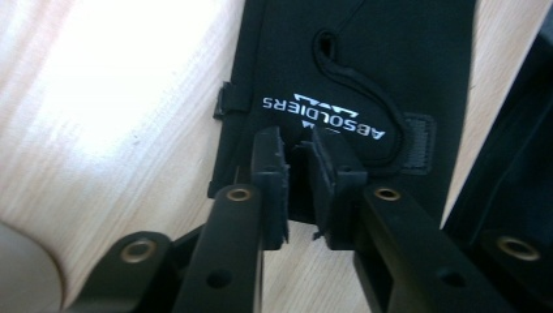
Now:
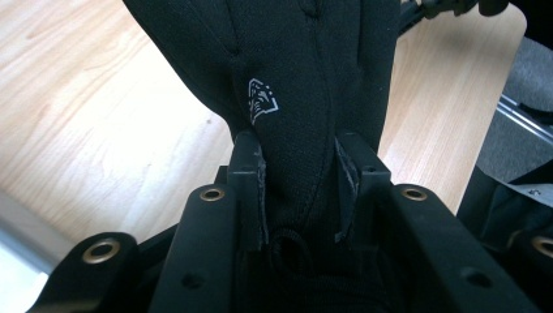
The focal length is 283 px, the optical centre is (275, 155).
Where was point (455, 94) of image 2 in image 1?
out of view
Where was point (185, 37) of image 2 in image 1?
moved
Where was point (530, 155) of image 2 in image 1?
out of view
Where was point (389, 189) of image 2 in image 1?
on the gripper
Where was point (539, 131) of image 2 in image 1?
out of view
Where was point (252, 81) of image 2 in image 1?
moved
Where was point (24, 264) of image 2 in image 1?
out of view
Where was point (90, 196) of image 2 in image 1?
out of view
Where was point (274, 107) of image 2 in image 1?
moved
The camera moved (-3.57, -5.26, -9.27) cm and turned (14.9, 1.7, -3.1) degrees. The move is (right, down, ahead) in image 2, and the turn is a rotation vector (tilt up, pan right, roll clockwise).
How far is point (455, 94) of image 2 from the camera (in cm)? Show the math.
Same point in image 1: out of view, so can't triangulate
Depth ≈ 29.7 cm
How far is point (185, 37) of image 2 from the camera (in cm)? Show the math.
Same point in image 1: it moved, so can't triangulate
Depth ≈ 9.2 cm
